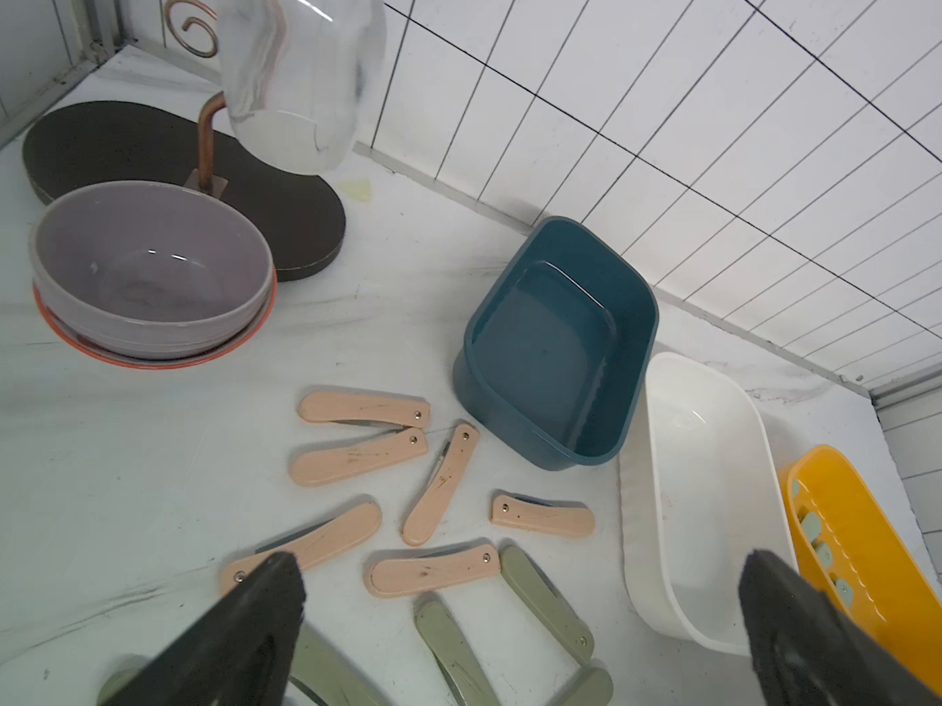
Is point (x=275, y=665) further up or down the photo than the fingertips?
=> down
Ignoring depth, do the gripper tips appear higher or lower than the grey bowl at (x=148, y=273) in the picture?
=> lower
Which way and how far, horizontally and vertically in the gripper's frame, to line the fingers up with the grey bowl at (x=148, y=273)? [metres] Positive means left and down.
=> [0.238, 0.024]
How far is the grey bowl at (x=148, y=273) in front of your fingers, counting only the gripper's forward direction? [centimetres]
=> 21.6
